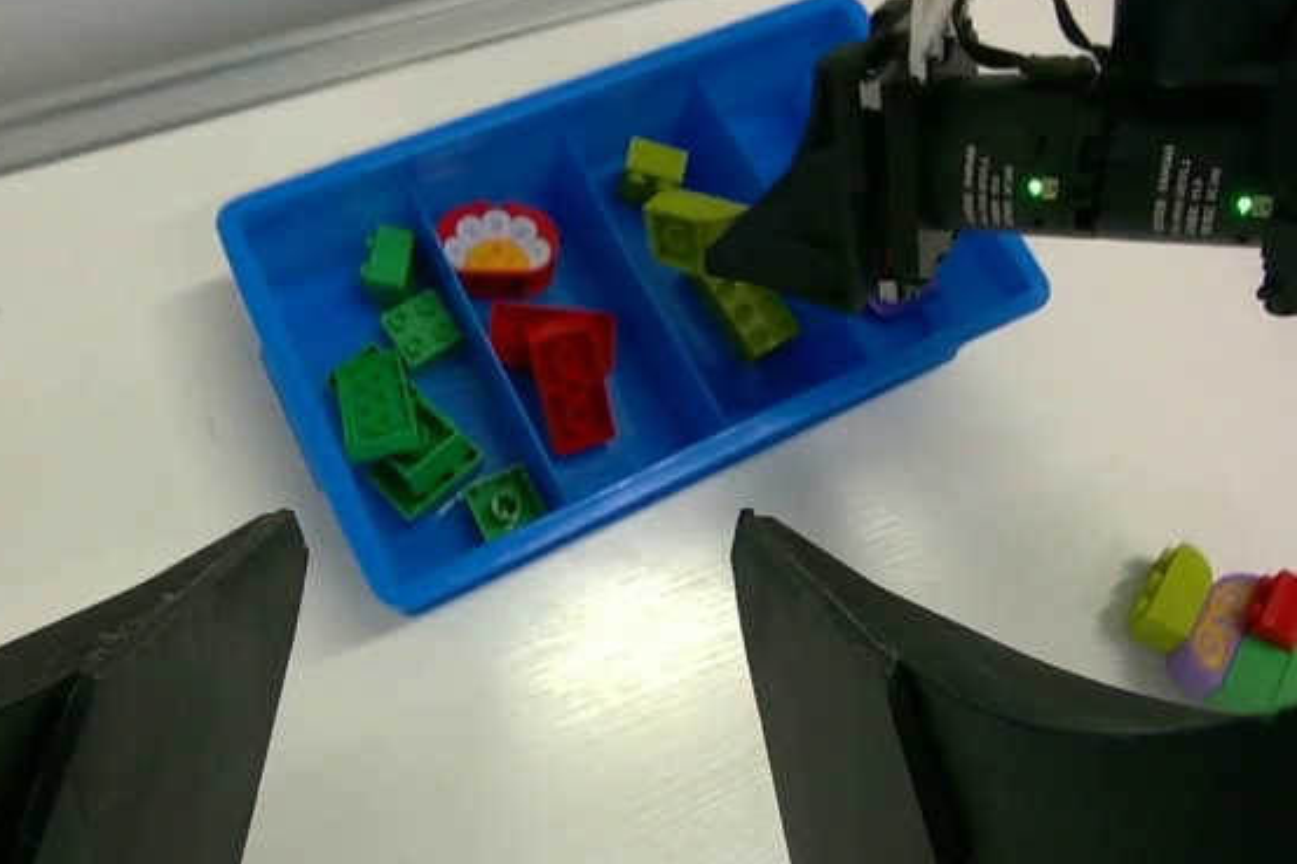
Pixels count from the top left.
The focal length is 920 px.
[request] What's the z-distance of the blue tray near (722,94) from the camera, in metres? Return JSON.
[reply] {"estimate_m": 0.505}
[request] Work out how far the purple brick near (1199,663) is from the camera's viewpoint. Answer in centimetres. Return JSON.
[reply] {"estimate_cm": 43.5}
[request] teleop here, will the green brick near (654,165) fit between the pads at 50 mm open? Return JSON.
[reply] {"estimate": true}
